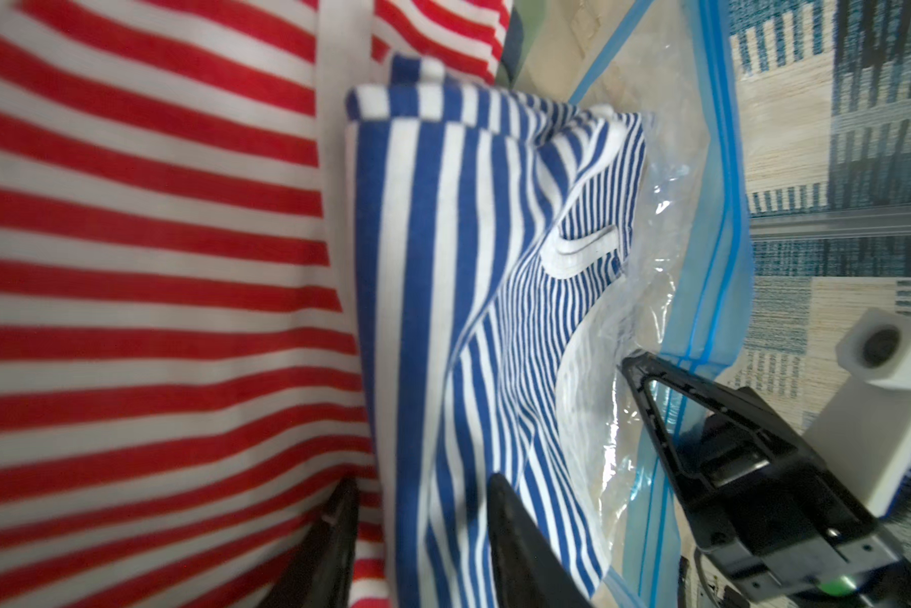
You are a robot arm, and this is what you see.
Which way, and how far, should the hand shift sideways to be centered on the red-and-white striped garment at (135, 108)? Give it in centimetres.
It's 4.9 centimetres left.
